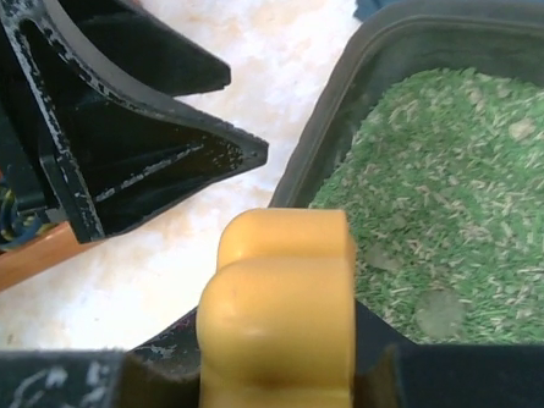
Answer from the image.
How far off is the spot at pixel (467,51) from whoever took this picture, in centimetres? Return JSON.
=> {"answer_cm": 30.4}
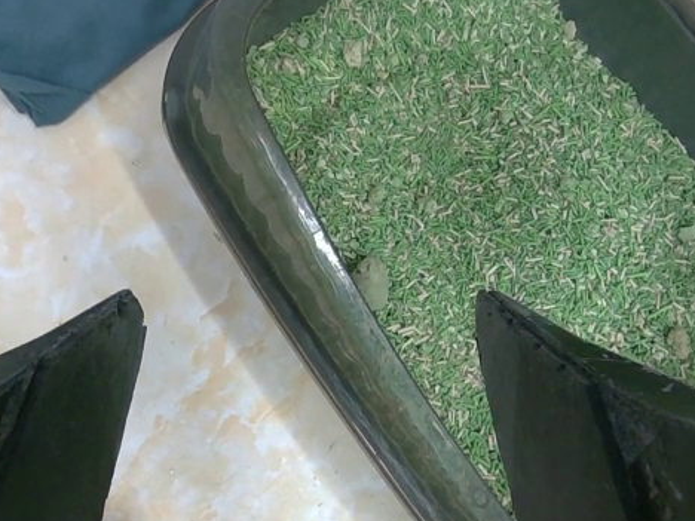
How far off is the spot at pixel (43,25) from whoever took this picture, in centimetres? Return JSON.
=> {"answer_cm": 27.7}
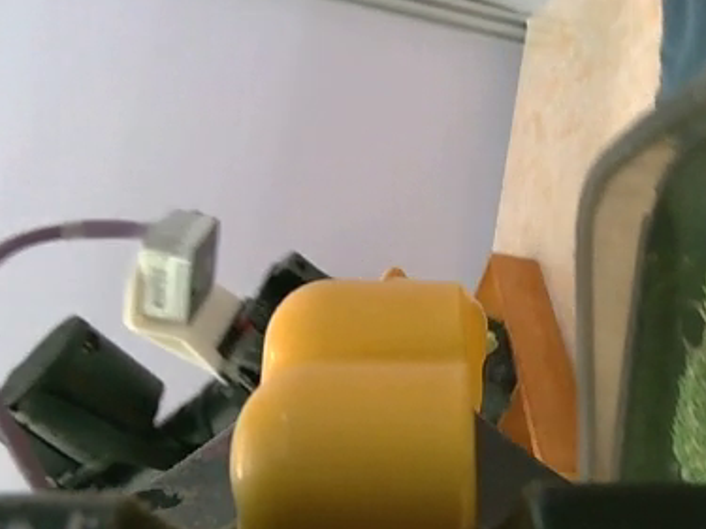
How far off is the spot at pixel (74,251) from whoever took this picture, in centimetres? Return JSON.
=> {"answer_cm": 87.7}
